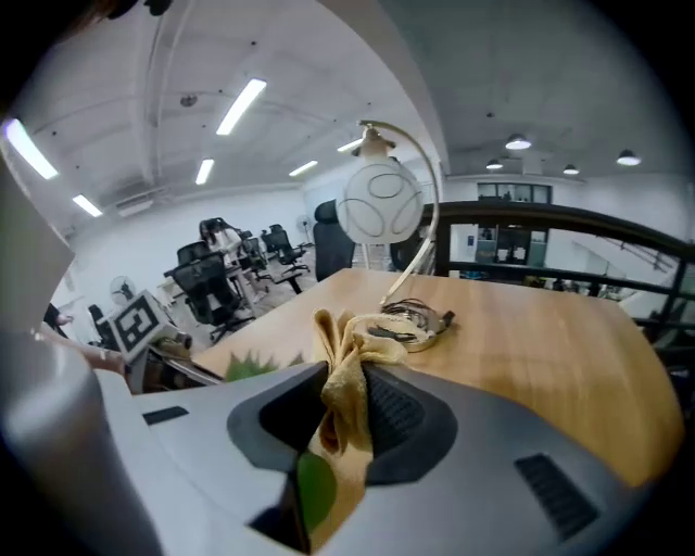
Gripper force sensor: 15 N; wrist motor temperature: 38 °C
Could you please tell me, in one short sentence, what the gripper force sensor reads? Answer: The gripper force sensor reads 15 N.
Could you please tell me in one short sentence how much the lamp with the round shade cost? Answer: I'm sorry, but I can't tell the lamp's price from a photo.
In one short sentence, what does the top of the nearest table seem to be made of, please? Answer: The table top seems to be made of wood.
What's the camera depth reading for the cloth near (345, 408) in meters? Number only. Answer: 0.08
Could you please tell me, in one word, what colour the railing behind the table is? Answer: Black
